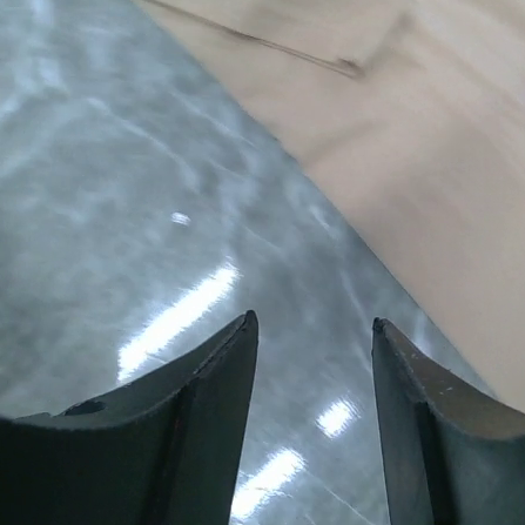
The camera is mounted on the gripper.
Operator: Quick one: lateral offset from the jaws to the tan cloth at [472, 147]?
A: right by 4.1 inches
B: left by 4.1 inches
Robot: A
Operator: Along the gripper's axis, how far is the tan cloth ahead of the jaws?
A: 15.7 inches
B: 7.7 inches
Robot: B
